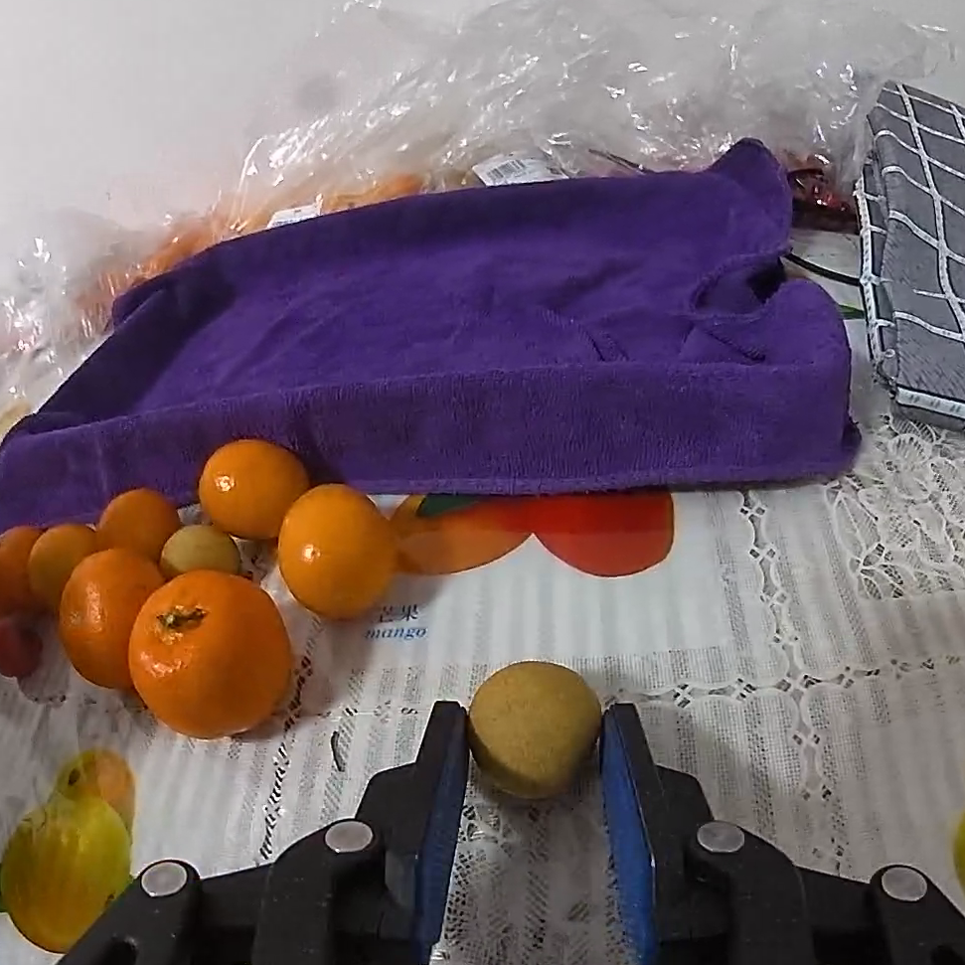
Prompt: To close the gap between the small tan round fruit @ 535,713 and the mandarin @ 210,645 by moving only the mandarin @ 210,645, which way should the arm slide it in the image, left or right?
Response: right

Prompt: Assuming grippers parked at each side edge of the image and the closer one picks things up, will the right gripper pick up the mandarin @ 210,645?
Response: no

